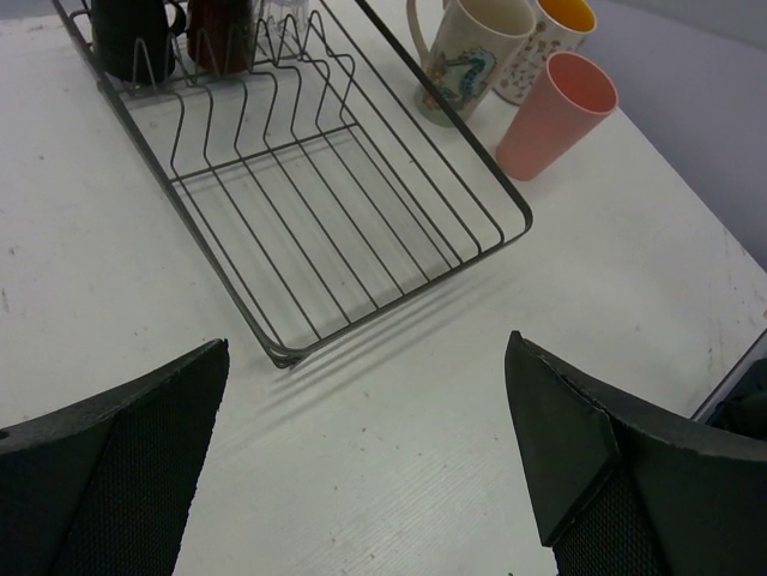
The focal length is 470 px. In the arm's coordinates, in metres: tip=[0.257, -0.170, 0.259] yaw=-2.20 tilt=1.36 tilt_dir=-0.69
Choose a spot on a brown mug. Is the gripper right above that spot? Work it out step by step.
Brown mug: at (222, 29)
Spot straight below the gripper: (283, 475)
Gap right in the picture ≈ -0.107 m
Gap up in the picture ≈ 0.373 m
Picture right, in the arm's axes = (cos(yaw), sin(yaw)) = (cos(-2.20), sin(-2.20)) = (-0.589, -0.808)
Picture up, in the arm's axes = (-sin(yaw), cos(yaw)) = (0.808, -0.589)
Move = gap right · picture right + gap up · picture up = -0.107 · (-0.589, -0.808) + 0.373 · (0.808, -0.589) = (0.364, -0.133) m
Target = tip + move = (0.257, -0.170) + (0.364, -0.133) = (0.621, -0.303) m
Length of the move = √(0.364² + (-0.133)²) = 0.388 m
Lined up (within 0.02 m)? 0.388 ≥ 0.02, so no
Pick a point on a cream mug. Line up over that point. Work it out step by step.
Cream mug: at (481, 33)
Spot straight below the gripper: (283, 475)
Gap right in the picture ≈ 0.133 m
Gap up in the picture ≈ 0.395 m
Picture right, in the arm's axes = (cos(yaw), sin(yaw)) = (cos(-2.20), sin(-2.20)) = (-0.589, -0.808)
Picture up, in the arm's axes = (-sin(yaw), cos(yaw)) = (0.808, -0.589)
Move = gap right · picture right + gap up · picture up = 0.133 · (-0.589, -0.808) + 0.395 · (0.808, -0.589) = (0.241, -0.340) m
Target = tip + move = (0.257, -0.170) + (0.241, -0.340) = (0.498, -0.510) m
Length of the move = √(0.241² + (-0.340)²) = 0.417 m
Lined up before moving (within 0.02 m)? 0.417 ≥ 0.02, so no
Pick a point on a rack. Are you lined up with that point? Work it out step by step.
Rack: at (328, 204)
Spot straight below the gripper: (283, 475)
Gap right in the picture ≈ 0.016 m
Gap up in the picture ≈ 0.254 m
Picture right, in the arm's axes = (cos(yaw), sin(yaw)) = (cos(-2.20), sin(-2.20)) = (-0.589, -0.808)
Picture up, in the arm's axes = (-sin(yaw), cos(yaw)) = (0.808, -0.589)
Move = gap right · picture right + gap up · picture up = 0.016 · (-0.589, -0.808) + 0.254 · (0.808, -0.589) = (0.196, -0.163) m
Target = tip + move = (0.257, -0.170) + (0.196, -0.163) = (0.453, -0.333) m
Length of the move = √(0.196² + (-0.163)²) = 0.255 m
Lined up (within 0.02 m)? 0.255 ≥ 0.02, so no
